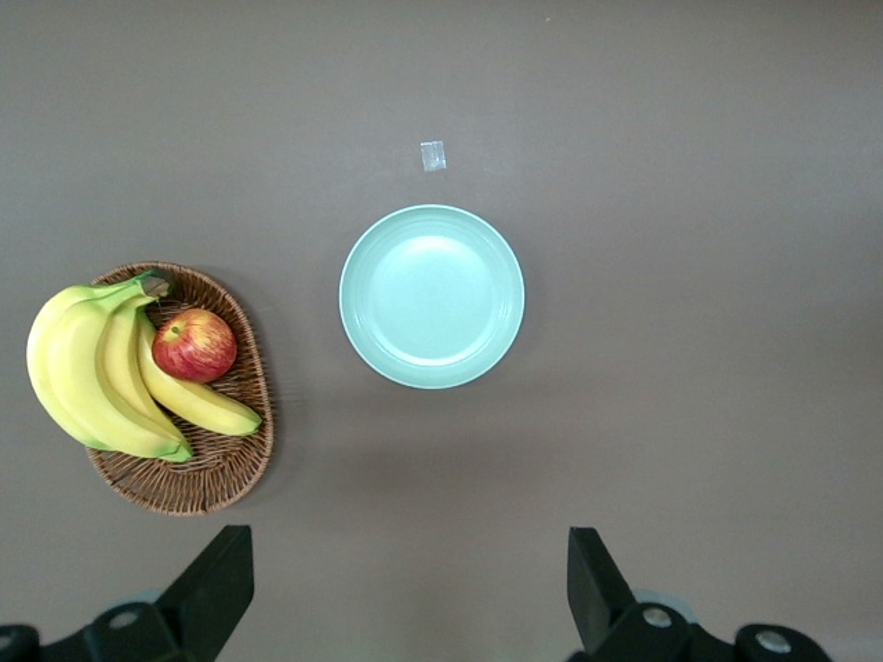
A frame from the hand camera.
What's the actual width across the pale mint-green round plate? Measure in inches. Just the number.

7.7

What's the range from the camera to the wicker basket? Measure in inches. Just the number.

23.6

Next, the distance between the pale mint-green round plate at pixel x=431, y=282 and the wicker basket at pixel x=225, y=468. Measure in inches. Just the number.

12.3

